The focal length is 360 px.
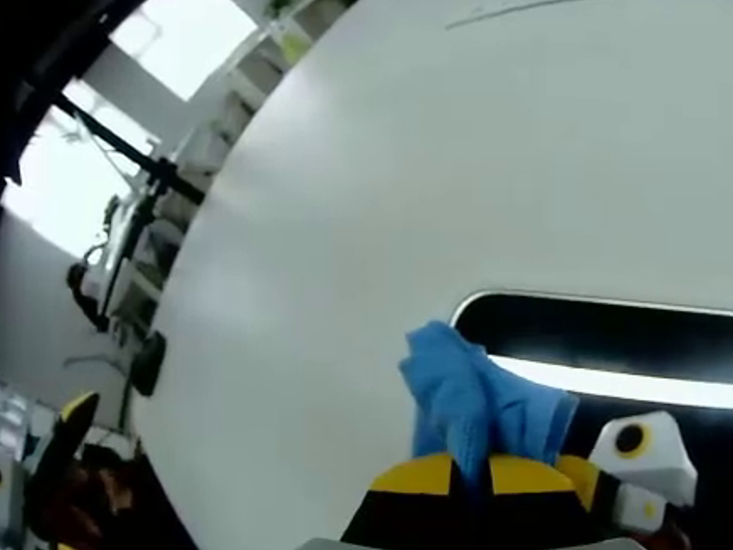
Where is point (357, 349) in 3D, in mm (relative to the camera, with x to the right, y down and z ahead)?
(-6, 40, 193)

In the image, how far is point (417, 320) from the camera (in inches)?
6.86

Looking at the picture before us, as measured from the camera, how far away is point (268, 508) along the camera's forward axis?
0.627 ft

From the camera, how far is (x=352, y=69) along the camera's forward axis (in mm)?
429

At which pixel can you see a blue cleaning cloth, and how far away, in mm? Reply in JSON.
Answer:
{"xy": [468, 397], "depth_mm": 104}

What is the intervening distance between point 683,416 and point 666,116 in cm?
15.4

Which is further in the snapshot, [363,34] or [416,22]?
[363,34]

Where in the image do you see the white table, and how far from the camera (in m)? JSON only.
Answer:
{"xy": [569, 138], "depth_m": 0.160}

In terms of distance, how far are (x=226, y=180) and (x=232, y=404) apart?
0.419 m

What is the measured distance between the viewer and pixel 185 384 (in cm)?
34.2

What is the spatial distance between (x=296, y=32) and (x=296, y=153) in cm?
359.9

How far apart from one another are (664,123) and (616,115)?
0.029 m

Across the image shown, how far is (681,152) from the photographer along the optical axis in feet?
0.369

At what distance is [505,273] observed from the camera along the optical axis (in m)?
0.153

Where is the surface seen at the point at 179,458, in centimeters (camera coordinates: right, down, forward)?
(-21.2, 18.2, 30.4)

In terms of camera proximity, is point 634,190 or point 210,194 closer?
point 634,190

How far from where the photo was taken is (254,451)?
220 mm

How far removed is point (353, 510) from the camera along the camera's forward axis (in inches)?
5.95
